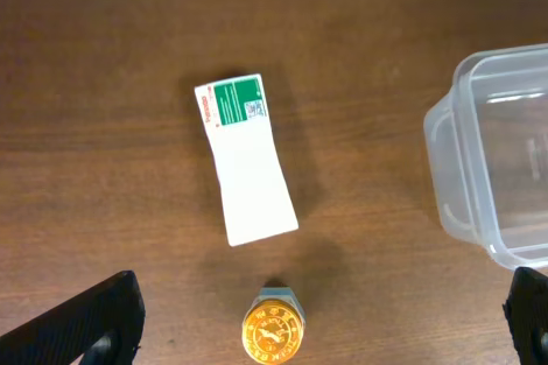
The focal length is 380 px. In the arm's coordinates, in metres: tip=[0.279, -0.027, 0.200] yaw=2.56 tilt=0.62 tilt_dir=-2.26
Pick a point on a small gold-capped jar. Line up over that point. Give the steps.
Small gold-capped jar: at (272, 330)
Spot straight below the gripper: (306, 239)
Offset right in the image: about -0.022 m
Offset up in the image: about -0.054 m
Image right, in the arm's axes = (cos(yaw), sin(yaw)) = (cos(2.56), sin(2.56)) = (-0.836, 0.549)
Image up, in the arm's axes = (-sin(yaw), cos(yaw)) = (-0.549, -0.836)
Move = offset right * image right + offset up * image up = -0.022 * (-0.836, 0.549) + (-0.054) * (-0.549, -0.836) = (0.048, 0.033) m
Target = tip + move = (0.279, -0.027) + (0.048, 0.033) = (0.327, 0.006) m
Length of the move = sqrt(0.048^2 + 0.033^2) = 0.058 m
Lined up before moving (within 0.02 m)? 0.058 >= 0.02, so no
